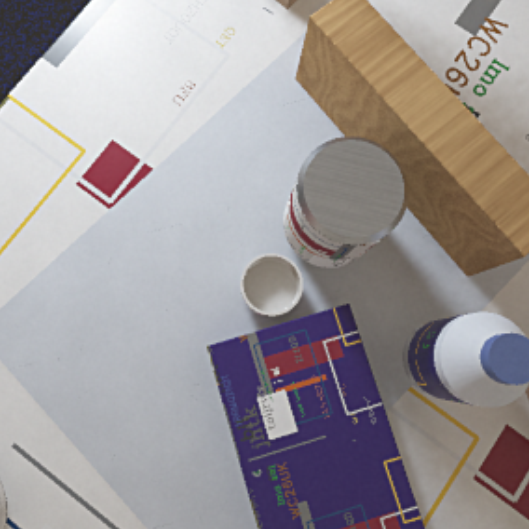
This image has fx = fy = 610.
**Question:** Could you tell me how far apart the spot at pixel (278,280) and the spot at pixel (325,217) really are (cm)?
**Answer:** ~11 centimetres

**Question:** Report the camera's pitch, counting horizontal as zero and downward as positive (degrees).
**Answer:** ~81 deg

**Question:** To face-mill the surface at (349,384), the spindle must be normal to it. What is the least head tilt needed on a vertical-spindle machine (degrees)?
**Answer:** ~0 deg

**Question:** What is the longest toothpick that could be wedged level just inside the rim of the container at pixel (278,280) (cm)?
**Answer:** ~4 centimetres

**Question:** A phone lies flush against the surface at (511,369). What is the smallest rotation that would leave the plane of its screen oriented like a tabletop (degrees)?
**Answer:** ~1 deg

